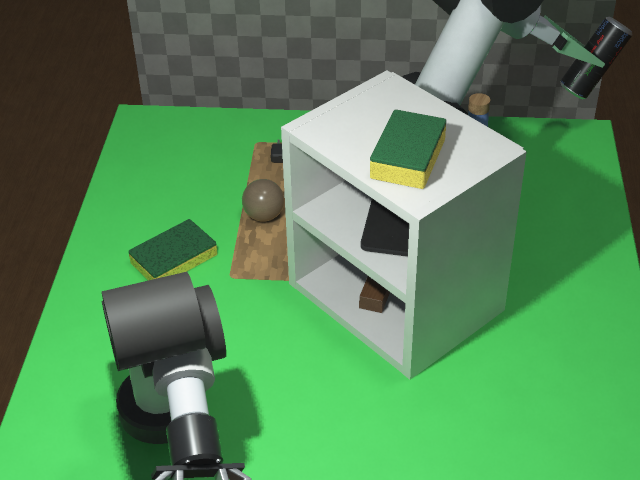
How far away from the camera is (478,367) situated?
4.912 ft

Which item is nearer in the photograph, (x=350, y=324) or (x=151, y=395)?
(x=151, y=395)

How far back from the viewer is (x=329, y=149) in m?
1.393

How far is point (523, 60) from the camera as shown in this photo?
206.2cm

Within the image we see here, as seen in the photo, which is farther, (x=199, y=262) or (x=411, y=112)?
(x=199, y=262)

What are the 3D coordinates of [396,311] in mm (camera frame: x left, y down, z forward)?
(-109, 102, 1557)

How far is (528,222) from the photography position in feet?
5.629

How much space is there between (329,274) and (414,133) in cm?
33.1

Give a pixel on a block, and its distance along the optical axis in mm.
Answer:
[373, 296], 1545 mm

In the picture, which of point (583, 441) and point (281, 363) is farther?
point (281, 363)

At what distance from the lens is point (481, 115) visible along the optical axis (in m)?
1.568

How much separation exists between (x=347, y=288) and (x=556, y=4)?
2.421ft

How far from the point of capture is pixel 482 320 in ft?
5.063

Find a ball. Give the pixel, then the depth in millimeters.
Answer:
[263, 200], 1681 millimeters

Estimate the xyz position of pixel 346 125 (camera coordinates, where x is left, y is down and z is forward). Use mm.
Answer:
(-35, -150, 1430)

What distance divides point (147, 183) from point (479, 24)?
598 mm

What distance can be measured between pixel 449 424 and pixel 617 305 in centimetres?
33.6

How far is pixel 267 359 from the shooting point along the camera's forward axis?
1.515 meters

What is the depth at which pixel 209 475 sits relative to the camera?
3.878 feet
